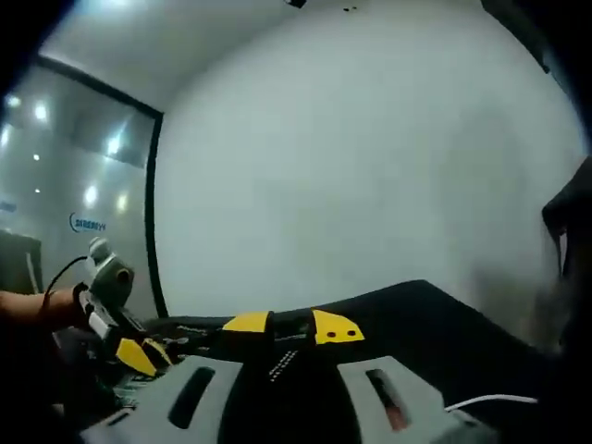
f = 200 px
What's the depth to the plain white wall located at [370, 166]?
0.589 meters

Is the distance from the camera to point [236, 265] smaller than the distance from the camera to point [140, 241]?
Yes

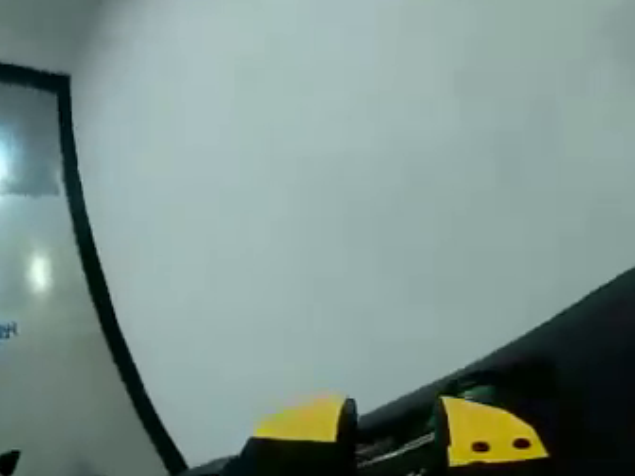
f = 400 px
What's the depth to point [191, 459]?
1.015 meters

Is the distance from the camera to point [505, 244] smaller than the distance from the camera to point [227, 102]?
Yes

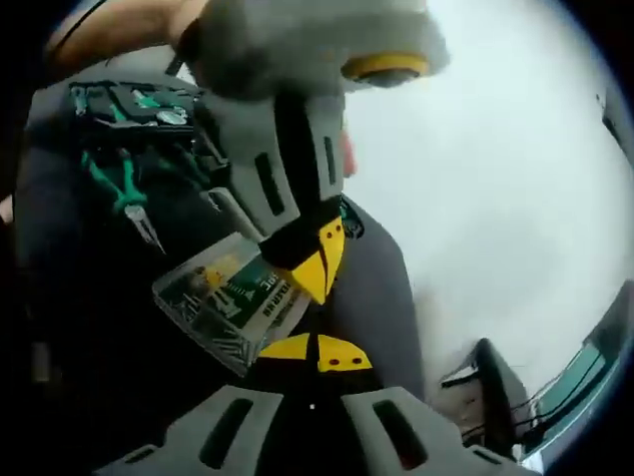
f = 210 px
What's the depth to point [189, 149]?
0.214 meters

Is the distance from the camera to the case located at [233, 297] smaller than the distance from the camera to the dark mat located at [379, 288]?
Yes

